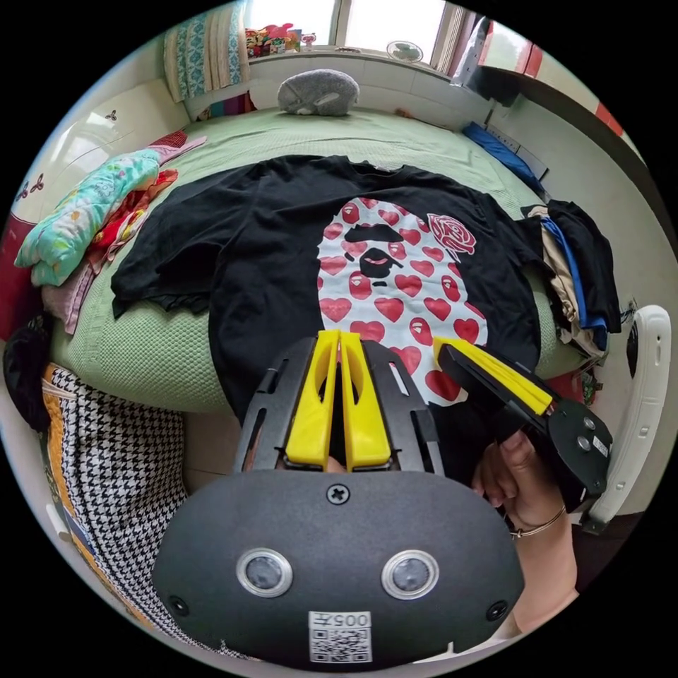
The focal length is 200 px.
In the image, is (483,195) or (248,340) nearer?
(248,340)

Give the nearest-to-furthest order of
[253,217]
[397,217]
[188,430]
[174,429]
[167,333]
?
[167,333]
[253,217]
[397,217]
[174,429]
[188,430]

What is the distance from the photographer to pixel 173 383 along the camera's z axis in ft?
0.86

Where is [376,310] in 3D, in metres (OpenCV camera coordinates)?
(0.051, -0.049, 0.293)

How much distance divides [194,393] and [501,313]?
1.871 feet

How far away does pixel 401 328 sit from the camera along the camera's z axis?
28.9 centimetres

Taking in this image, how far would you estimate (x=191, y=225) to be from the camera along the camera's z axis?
0.940 feet

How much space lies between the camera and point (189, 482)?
0.58 meters

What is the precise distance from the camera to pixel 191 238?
27.9cm

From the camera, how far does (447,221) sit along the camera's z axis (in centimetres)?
37.0

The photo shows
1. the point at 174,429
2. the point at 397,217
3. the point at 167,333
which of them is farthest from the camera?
the point at 174,429

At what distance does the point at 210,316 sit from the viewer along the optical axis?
270 mm

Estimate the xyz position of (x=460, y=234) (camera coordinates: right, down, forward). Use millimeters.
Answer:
(263, -243, 361)

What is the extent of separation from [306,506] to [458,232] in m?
0.51

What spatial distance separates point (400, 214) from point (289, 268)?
10.46 inches

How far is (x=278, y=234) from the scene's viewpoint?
1.049ft

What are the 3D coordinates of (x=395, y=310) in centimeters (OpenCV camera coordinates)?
(8.1, -5.0, 29.5)

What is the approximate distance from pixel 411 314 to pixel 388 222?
209 mm

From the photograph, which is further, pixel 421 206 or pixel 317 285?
pixel 421 206

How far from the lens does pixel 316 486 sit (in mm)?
50

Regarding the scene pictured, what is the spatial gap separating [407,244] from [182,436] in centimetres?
102.2

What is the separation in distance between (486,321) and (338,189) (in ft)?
1.35

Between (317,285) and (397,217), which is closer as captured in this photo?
(317,285)
